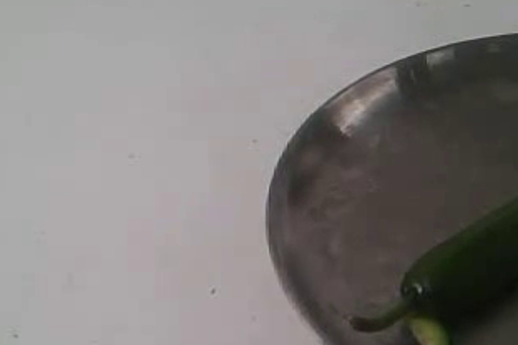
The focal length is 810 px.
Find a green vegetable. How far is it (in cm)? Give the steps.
Pixel: (472, 269)
Edges: (444, 241), (494, 299)
Span in the image = sqrt((494 - 444)**2 + (299 - 241)**2) = 77 px
Actual span ~ 2.8 cm
Depth = focal length * actual span / span in the image = 810 * 2.8 / 77 = 29.5 cm
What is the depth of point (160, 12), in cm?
56.2
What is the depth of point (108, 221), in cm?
38.0
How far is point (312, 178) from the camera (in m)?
0.378
